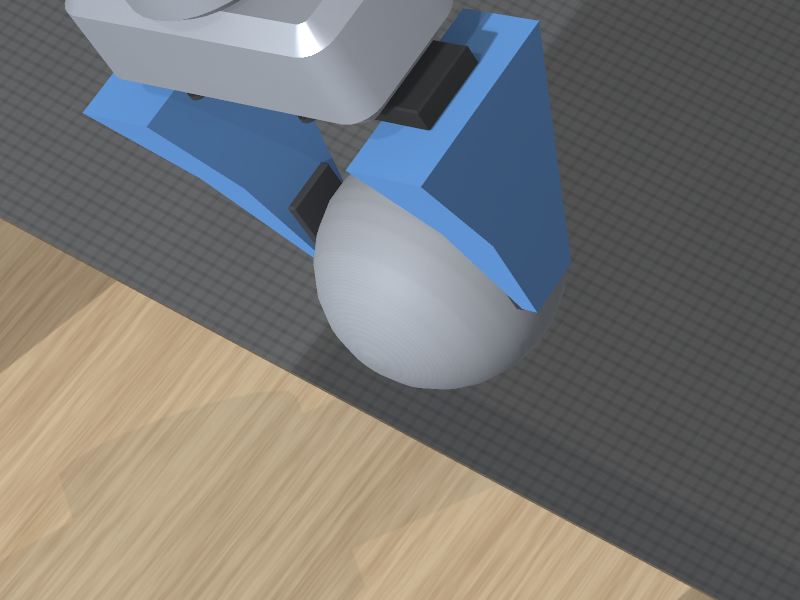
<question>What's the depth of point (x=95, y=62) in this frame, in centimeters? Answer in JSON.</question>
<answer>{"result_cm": 219.1}</answer>
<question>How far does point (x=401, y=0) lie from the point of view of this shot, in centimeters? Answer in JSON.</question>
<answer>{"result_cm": 66.1}</answer>
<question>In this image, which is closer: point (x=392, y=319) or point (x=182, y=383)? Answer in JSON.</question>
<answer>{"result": "point (x=392, y=319)"}</answer>
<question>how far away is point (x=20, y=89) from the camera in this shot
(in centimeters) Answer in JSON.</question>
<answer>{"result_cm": 217.4}</answer>
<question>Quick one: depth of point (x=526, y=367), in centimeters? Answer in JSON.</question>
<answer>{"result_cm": 206.0}</answer>
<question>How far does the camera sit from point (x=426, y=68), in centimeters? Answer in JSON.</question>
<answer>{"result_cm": 67.1}</answer>
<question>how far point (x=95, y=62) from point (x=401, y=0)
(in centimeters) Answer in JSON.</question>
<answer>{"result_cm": 154.7}</answer>
